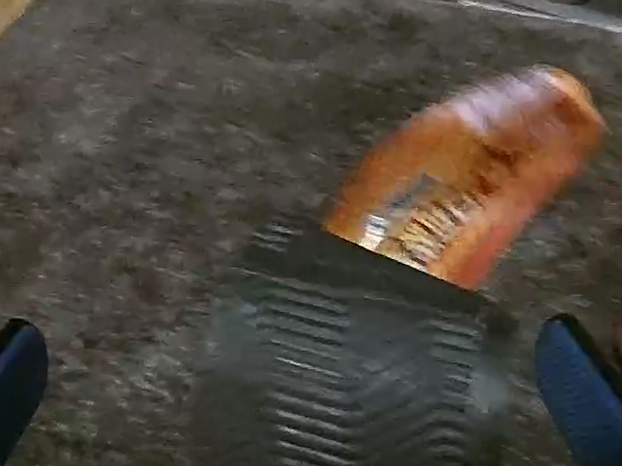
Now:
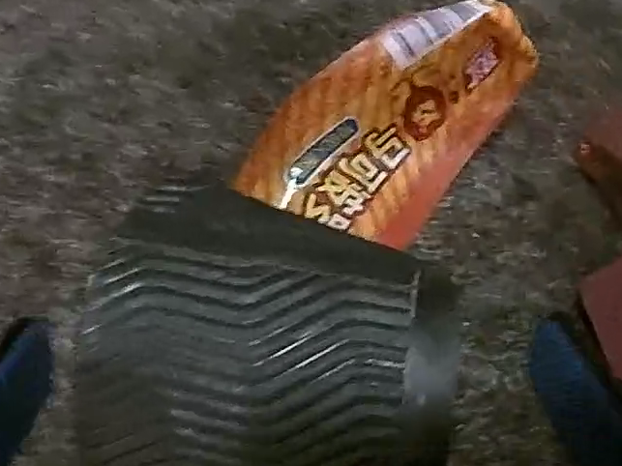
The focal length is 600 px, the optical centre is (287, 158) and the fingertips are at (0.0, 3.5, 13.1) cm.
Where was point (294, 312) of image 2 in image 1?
[384, 334]
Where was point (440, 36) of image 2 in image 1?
[509, 104]
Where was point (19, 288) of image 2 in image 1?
[125, 309]
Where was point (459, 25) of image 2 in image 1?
[526, 94]
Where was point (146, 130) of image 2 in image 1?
[240, 175]
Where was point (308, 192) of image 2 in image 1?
[392, 239]
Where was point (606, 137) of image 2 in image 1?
out of view
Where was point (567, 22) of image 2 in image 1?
out of view
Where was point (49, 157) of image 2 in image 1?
[153, 194]
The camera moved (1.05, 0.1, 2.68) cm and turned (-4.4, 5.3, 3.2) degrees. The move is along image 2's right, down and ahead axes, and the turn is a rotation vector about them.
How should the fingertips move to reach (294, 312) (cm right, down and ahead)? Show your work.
In image 1: (384, 334)
Lens distortion: too large to triangulate
Depth by eye: about 11.2 cm
Right of the camera = (x - centre x) * depth / focal length = (294 - 287) * 11.2 / 600 = 0.1 cm
Down from the camera = (y - centre y) * depth / focal length = (312 - 158) * 11.2 / 600 = 2.9 cm
From the fingertips = (right, down, depth) - fingertips = (0.1, 2.9, 11.2) - (0.0, 3.5, 13.1) = (0.1, -0.6, -1.9) cm
Would closing now pinch that exact spot? maybe
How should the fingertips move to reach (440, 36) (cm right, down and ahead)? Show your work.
In image 1: (509, 104)
Lens distortion: too large to triangulate
Depth by eye: about 21.7 cm
Right of the camera: about 5.8 cm
Down from the camera: about -4.6 cm
From the fingertips = (right, down, depth) - fingertips = (5.8, -4.6, 21.7) - (0.0, 3.5, 13.1) = (5.8, -8.1, 8.6) cm
Would closing now pinch that exact spot? no
